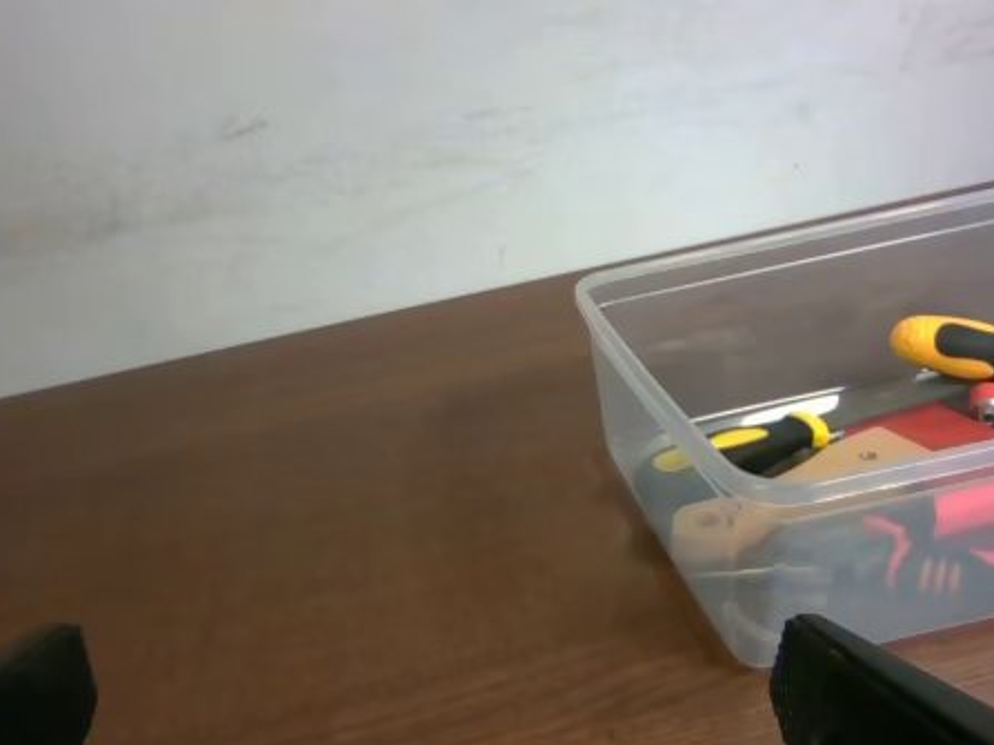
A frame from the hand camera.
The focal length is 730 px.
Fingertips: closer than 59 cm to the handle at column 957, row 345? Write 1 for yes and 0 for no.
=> 1
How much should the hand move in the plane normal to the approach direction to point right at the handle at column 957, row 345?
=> 27.2 cm to the right, 6.7 cm down
